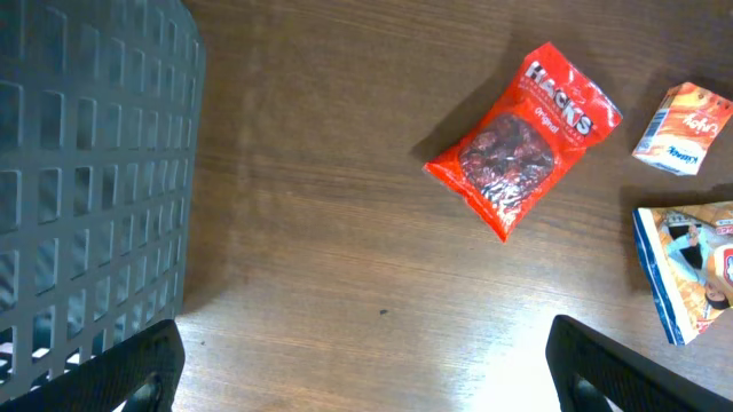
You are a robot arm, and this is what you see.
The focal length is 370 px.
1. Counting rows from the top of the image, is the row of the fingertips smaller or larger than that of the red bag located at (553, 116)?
larger
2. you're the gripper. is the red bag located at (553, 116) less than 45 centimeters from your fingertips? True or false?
true
